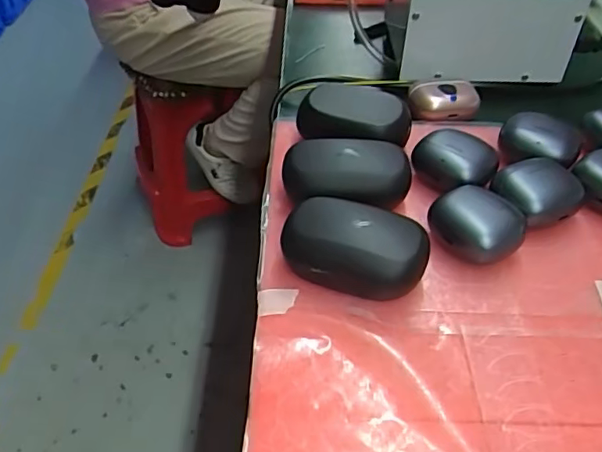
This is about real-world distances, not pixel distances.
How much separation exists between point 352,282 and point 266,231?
0.081m

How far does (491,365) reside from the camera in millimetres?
303

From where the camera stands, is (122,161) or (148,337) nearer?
(148,337)

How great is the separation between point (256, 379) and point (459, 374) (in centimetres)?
10.9

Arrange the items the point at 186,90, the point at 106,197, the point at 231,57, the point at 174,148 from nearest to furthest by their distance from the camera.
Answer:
the point at 231,57, the point at 186,90, the point at 174,148, the point at 106,197

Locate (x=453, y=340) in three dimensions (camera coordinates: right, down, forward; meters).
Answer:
(0.086, 0.065, 0.314)

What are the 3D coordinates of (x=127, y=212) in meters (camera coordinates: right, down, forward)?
(-0.434, -0.034, 1.400)

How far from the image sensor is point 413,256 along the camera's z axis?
0.320 meters

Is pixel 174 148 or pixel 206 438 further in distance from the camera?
pixel 174 148

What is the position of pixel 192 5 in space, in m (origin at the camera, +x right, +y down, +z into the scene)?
(-0.110, -0.224, 0.569)

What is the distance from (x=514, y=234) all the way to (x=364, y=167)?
4.08 inches

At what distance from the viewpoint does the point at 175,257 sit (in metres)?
1.315

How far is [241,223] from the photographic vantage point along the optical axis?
1290mm

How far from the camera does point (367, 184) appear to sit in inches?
14.70

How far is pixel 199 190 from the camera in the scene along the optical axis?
1.298 m

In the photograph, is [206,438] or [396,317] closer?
[396,317]

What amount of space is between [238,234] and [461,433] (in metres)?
1.035

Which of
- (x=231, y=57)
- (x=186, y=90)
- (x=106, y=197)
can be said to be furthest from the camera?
(x=106, y=197)

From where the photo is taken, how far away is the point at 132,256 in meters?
1.323

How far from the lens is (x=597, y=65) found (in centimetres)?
51.3

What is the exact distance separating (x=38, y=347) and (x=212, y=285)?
0.371 metres

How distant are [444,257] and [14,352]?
1062 millimetres

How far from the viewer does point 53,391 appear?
3.533ft
